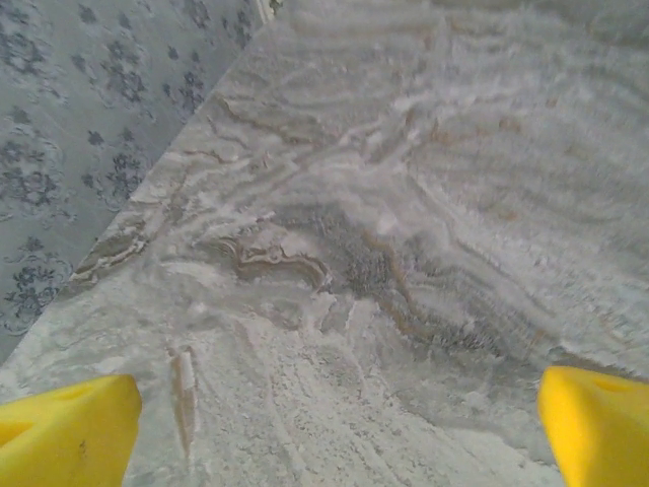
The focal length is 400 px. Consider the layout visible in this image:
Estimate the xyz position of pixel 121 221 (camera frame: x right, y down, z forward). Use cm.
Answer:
(-14.1, -1.5, 26.8)

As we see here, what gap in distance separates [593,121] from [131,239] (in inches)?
11.93

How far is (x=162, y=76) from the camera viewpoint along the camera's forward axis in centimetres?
36.1

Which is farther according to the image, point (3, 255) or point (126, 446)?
point (3, 255)

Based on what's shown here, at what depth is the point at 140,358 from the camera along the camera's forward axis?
20.9 centimetres

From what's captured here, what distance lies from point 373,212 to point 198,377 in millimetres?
131

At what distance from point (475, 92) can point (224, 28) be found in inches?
11.48

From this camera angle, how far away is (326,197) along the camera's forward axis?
249 millimetres

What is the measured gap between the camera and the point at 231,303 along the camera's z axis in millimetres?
218

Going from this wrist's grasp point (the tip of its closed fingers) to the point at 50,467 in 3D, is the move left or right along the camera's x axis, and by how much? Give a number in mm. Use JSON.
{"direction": "left", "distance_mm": 49}

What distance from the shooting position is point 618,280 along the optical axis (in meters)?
0.188

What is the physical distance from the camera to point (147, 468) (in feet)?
0.582

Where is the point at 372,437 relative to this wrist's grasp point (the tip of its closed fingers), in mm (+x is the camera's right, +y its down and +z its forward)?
(17, 48, 76)

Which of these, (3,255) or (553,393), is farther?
(3,255)

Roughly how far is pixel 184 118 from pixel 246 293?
25.4 cm

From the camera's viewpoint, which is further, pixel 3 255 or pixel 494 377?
pixel 3 255

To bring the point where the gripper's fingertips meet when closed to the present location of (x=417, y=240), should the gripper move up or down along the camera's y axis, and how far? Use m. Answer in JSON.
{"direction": "up", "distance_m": 0.037}

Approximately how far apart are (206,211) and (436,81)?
0.191 meters

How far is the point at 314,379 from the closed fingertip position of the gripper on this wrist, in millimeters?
98

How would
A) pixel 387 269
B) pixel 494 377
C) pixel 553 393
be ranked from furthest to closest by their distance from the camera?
1. pixel 387 269
2. pixel 494 377
3. pixel 553 393

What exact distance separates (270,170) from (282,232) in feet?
0.179

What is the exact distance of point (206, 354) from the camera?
0.203 meters

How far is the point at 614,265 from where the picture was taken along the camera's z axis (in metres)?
0.192

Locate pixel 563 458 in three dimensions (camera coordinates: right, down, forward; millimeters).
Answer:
(51, 47, 86)

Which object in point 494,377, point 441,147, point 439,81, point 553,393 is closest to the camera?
point 553,393

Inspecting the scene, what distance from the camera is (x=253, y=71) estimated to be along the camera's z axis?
1.127 ft

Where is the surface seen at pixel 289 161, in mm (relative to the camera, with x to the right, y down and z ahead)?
(-27, -56, 273)
